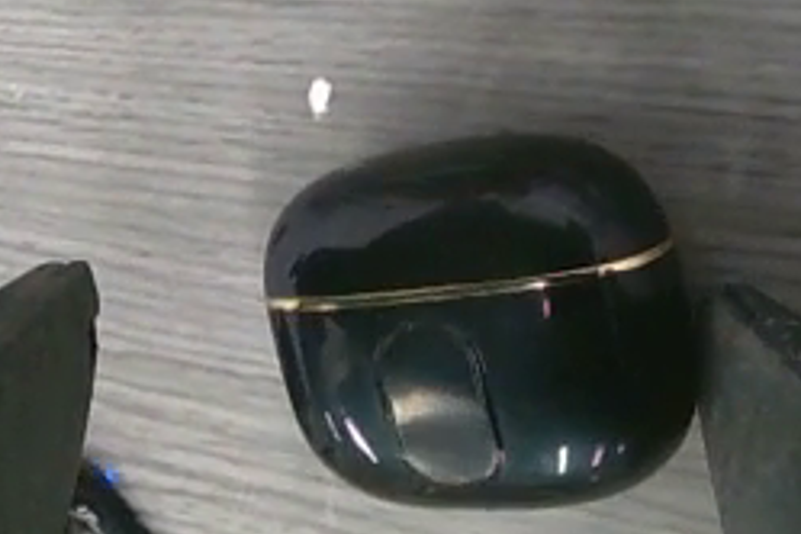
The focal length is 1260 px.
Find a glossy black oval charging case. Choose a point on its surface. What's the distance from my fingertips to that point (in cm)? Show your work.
Where the fingertips would meet: pixel (389, 318), depth ≈ 14.9 cm
Glossy black oval charging case: pixel (484, 320), depth ≈ 13.7 cm
Ahead = object depth − fingertip depth = 13.7 − 14.9 = -1.2 cm
Right of the fingertips ≈ 1.0 cm
Down from the fingertips ≈ -0.1 cm
Straight-line distance = √(ahead² + right² + down²) = √((-1.2)² + 1.0² + (-0.1)²) = 1.6 cm
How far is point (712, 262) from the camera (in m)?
0.150
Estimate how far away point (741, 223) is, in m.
0.148
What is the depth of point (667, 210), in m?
0.152
